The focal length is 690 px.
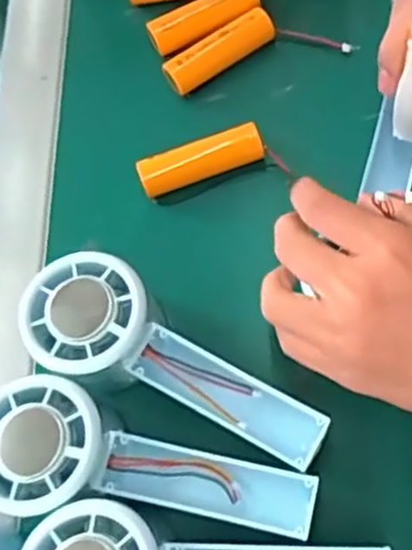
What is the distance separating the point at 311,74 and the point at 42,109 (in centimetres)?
16.7

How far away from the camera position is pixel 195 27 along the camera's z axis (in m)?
0.422

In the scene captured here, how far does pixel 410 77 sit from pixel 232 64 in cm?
14.6

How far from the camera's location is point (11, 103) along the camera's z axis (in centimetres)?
43.8

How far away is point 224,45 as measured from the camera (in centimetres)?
41.0

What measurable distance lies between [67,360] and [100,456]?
4.4cm

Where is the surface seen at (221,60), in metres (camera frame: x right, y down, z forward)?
(0.010, -0.130, 0.413)

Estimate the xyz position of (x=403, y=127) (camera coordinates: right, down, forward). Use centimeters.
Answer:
(10.0, -7.5, 33.4)

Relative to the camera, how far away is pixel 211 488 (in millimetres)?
329

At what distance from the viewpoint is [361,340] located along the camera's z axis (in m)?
0.282

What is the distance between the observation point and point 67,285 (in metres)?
0.329

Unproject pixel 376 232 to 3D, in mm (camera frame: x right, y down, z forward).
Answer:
(73, -18, 285)

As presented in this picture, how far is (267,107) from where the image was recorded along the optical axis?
1.359ft

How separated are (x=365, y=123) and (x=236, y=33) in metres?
0.096

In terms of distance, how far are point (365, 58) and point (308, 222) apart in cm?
16.4

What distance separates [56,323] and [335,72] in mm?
227

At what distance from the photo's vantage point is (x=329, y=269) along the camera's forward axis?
0.961ft

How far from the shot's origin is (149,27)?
1.388ft
